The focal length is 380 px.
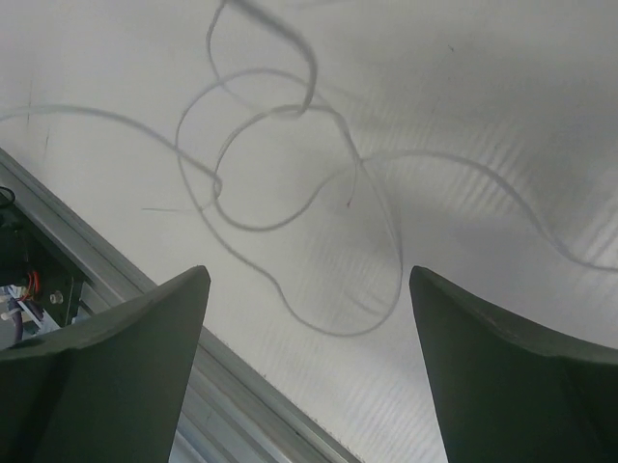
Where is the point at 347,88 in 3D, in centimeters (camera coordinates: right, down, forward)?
(2.0, -7.9, 20.0)

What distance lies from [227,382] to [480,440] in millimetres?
224

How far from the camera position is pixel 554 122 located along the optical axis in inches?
6.11

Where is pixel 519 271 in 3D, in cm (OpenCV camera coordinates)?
(9.4, 1.6, 16.9)

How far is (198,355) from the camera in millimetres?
292

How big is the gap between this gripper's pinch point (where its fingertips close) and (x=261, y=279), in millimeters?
103

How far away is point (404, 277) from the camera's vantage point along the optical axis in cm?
19.7

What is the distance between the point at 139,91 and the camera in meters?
0.286

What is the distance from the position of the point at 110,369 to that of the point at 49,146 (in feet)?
1.232

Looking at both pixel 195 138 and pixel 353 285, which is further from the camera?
pixel 195 138

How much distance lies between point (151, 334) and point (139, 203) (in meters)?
0.232

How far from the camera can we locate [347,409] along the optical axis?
225 millimetres

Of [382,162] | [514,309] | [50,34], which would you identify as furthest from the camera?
[50,34]

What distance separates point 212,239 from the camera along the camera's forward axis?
26.5 cm

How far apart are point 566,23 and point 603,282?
0.347ft

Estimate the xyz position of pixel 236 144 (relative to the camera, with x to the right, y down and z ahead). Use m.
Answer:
(-0.048, -0.060, 0.244)

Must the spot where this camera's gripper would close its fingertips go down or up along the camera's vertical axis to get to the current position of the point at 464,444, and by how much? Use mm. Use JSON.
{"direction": "down", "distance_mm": 37}

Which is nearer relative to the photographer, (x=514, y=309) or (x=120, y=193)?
(x=514, y=309)

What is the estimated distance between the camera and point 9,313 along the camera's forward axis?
0.454 meters

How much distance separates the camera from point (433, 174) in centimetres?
18.3

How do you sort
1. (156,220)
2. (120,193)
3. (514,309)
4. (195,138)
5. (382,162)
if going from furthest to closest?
(120,193), (156,220), (195,138), (382,162), (514,309)

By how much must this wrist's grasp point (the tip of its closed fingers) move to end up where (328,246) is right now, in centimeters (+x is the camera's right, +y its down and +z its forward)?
(1.2, -1.2, 6.8)

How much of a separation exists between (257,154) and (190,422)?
8.68 inches

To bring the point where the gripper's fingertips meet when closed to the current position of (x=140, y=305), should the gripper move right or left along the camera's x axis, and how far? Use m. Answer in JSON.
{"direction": "left", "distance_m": 0.045}

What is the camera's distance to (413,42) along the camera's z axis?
180mm

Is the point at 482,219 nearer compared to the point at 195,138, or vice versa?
the point at 482,219

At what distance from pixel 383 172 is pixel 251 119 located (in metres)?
0.093
